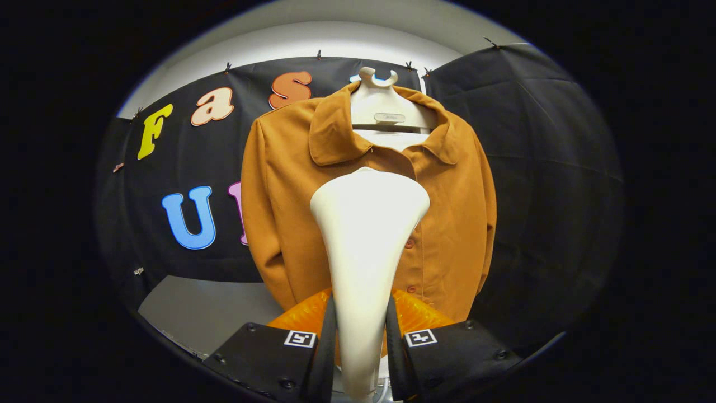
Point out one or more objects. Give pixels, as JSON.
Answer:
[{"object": "white hanger stand", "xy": [376, 103]}, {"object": "black cloth wall", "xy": [531, 167]}]

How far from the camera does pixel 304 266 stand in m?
0.23

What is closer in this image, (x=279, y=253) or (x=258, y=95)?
(x=279, y=253)

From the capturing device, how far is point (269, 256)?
21.4 cm

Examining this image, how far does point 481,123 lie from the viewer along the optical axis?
2.076 ft

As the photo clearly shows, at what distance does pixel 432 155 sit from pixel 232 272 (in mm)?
939

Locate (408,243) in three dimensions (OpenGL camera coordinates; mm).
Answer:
(66, -56, -250)

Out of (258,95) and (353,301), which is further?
(258,95)

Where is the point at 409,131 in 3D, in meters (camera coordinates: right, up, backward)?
(0.077, 0.144, -0.264)

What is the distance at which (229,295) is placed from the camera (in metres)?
0.29

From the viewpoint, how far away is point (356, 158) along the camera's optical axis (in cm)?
22.3

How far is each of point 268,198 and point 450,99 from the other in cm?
108.8

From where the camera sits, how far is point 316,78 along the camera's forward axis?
66.5 cm

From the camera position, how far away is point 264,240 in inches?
8.44

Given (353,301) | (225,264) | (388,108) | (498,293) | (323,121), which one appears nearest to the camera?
(353,301)

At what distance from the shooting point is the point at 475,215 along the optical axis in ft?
0.88

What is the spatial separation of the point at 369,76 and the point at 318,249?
321 mm

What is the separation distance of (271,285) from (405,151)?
28.6 centimetres
